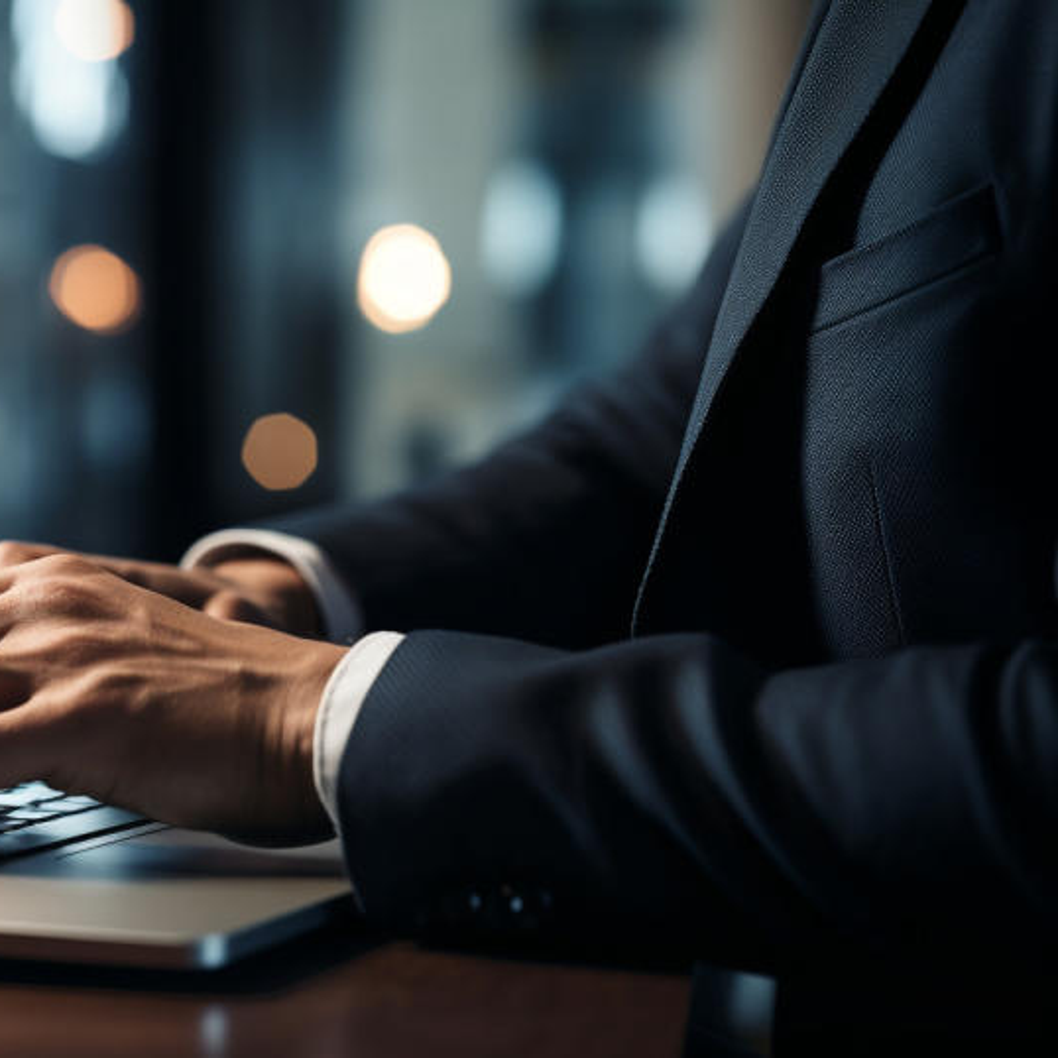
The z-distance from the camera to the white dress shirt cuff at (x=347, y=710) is 90cm.
